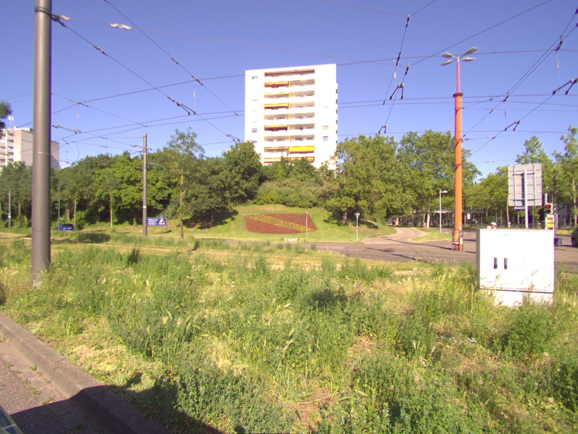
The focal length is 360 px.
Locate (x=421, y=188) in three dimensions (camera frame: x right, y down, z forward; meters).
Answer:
(25.18, -5.26, 70.49)

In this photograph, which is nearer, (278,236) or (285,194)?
(278,236)

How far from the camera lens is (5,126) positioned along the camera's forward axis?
49.7 ft

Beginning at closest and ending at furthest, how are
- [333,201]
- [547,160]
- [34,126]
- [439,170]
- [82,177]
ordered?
[34,126] < [82,177] < [333,201] < [547,160] < [439,170]

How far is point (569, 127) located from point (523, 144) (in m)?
9.32

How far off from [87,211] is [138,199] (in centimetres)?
2772

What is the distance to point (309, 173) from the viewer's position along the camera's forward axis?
6439 cm

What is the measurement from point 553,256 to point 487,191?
264ft

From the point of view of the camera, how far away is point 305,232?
4379cm

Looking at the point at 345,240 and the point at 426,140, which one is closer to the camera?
the point at 345,240

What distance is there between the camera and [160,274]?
25.4 feet

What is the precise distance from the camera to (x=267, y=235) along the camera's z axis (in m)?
41.8

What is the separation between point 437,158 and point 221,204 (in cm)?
4838

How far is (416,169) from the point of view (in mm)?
74860

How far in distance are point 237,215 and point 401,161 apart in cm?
3995

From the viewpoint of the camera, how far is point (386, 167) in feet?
240

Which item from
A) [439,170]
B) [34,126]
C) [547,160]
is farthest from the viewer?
[439,170]

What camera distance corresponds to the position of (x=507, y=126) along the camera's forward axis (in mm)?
15261

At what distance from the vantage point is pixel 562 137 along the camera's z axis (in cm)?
4770

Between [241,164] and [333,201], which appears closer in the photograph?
[333,201]

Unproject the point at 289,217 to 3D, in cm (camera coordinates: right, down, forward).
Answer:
(9, 10, 4973)

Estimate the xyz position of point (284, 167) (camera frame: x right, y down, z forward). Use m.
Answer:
(-0.92, -8.35, 62.63)

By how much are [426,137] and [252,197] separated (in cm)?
4198
